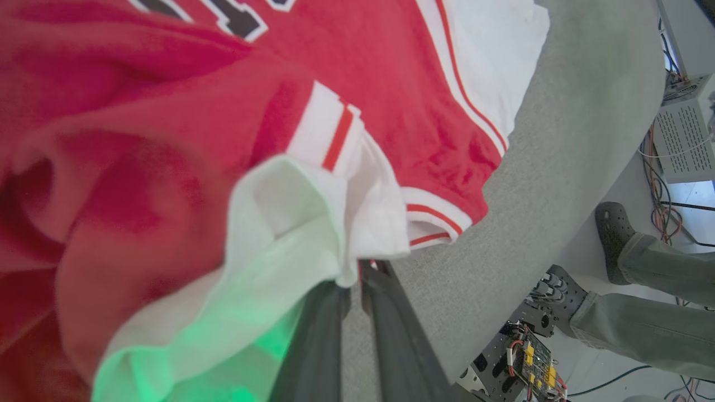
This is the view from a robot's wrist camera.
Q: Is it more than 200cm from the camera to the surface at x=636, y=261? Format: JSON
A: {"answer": false}
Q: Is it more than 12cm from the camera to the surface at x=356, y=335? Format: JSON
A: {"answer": true}
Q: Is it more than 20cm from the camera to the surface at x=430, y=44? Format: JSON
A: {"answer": false}
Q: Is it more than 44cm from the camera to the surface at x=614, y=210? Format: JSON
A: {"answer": true}
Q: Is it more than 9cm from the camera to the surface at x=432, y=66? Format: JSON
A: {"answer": true}
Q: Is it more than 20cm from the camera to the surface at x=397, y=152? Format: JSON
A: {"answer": false}
